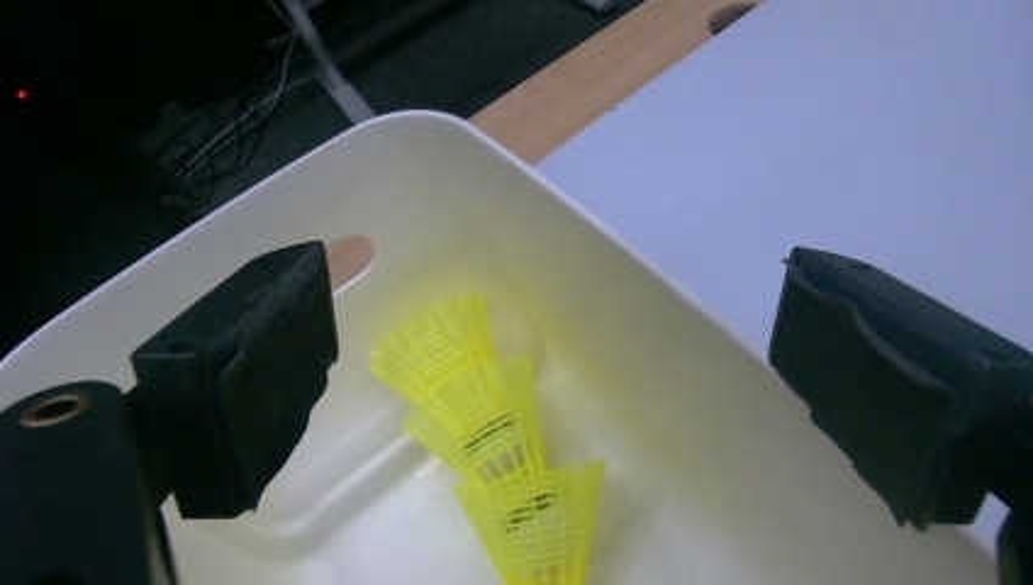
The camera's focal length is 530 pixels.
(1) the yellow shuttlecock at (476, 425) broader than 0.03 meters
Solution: Yep.
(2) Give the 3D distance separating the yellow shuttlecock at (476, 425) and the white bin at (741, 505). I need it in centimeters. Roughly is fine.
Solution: Approx. 11 centimeters.
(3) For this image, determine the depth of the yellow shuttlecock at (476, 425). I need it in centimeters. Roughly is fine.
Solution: Approx. 23 centimeters.
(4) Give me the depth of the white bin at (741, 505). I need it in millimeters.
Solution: Approx. 184 millimeters.
